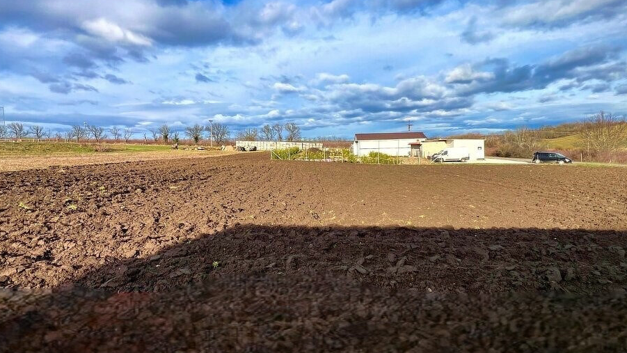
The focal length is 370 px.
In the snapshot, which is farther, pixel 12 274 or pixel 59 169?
pixel 59 169

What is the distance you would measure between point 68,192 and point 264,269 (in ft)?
25.1

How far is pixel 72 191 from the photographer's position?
31.0 feet

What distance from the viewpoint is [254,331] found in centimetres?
288

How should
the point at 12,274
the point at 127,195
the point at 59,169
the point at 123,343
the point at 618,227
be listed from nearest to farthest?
1. the point at 123,343
2. the point at 12,274
3. the point at 618,227
4. the point at 127,195
5. the point at 59,169

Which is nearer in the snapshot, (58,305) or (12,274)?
(58,305)

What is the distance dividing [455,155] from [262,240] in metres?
37.6

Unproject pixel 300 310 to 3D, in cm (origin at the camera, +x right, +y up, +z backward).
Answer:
(-13, -116, -325)

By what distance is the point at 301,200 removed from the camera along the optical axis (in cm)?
923

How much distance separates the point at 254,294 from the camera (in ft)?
11.7

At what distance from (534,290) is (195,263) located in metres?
3.60

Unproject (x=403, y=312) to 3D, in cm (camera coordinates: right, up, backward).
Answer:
(75, -115, -321)

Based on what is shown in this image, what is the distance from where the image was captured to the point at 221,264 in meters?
4.35

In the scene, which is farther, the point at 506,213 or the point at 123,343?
the point at 506,213

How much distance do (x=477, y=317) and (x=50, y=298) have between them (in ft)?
13.0

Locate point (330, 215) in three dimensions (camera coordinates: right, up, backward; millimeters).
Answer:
(326, -775, -7425)

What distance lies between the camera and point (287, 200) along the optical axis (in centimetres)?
919

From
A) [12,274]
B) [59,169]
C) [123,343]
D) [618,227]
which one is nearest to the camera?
[123,343]

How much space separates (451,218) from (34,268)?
6713 millimetres

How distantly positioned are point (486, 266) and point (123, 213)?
20.7 feet

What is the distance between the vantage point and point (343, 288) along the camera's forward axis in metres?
3.70

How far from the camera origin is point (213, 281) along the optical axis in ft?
12.7

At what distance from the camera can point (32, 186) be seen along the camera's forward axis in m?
9.87
